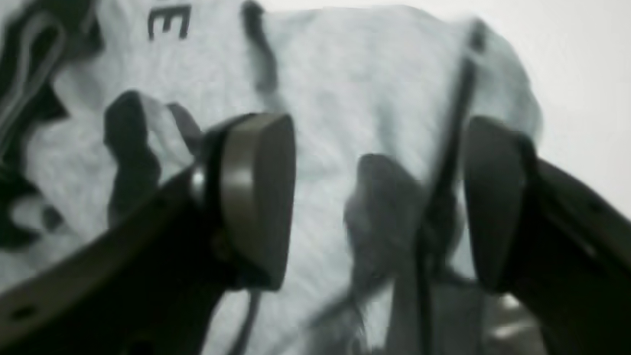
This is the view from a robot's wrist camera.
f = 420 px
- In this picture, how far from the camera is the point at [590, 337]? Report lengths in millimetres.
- 63 millimetres
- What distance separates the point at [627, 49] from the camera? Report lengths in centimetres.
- 16.6 centimetres
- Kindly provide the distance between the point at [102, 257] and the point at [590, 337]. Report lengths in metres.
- 0.078 metres
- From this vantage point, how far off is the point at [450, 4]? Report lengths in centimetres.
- 19.9 centimetres
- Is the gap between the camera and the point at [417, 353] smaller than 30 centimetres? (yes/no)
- yes
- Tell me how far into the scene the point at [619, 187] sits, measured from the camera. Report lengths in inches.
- 6.5 inches
